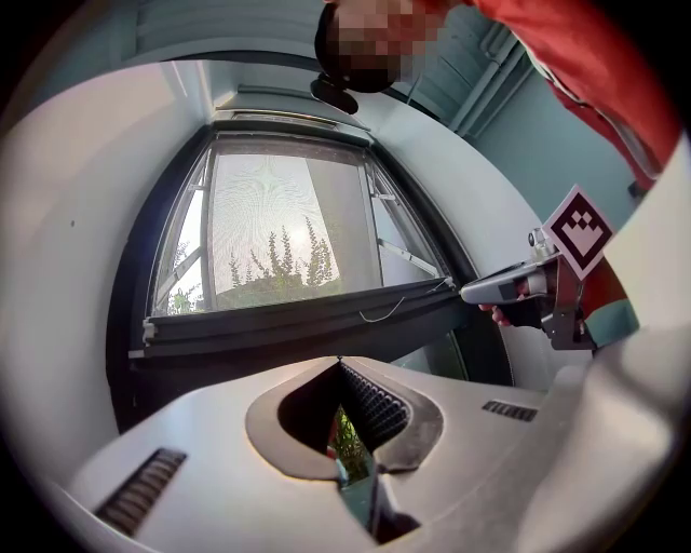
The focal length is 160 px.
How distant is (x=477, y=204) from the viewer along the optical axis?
1.277 feet

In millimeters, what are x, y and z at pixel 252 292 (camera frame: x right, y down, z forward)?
(-317, 54, 519)

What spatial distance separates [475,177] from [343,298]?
539 millimetres

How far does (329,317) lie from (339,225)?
0.52m

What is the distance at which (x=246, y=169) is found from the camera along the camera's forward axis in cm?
52.3

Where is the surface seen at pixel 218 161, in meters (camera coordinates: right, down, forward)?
(-0.494, -0.453, 0.470)

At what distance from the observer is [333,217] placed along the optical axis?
0.67 metres

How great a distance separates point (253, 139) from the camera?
1.577 feet

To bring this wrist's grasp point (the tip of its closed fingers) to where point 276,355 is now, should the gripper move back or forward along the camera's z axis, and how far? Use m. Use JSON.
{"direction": "forward", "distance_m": 0.091}

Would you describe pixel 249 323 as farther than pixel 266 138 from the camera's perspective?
No

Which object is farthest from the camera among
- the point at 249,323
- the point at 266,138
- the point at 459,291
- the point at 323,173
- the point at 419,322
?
the point at 323,173

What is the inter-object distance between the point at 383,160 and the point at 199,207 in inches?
29.57

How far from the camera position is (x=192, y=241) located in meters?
0.38

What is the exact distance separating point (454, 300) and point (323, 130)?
0.82 meters

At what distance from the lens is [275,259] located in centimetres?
56.1

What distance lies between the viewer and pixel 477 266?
1.331 ft

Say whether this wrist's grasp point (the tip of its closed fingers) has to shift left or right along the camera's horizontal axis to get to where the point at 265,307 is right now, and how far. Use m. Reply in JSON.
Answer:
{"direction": "left", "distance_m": 0.121}

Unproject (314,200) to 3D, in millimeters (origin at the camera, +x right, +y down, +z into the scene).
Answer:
(-124, -317, 640)

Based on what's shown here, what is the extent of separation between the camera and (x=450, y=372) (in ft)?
1.45

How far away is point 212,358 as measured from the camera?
0.17 m

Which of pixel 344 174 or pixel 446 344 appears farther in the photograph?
pixel 344 174

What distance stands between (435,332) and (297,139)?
81.8cm

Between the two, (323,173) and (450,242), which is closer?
(450,242)

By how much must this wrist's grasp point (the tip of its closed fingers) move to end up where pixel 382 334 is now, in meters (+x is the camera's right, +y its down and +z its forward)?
(0.058, 0.047, 0.162)

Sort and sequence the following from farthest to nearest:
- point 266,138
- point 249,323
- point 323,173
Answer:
point 323,173 > point 266,138 > point 249,323

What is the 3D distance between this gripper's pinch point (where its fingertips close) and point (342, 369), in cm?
1.8

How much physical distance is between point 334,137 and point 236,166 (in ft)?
1.41
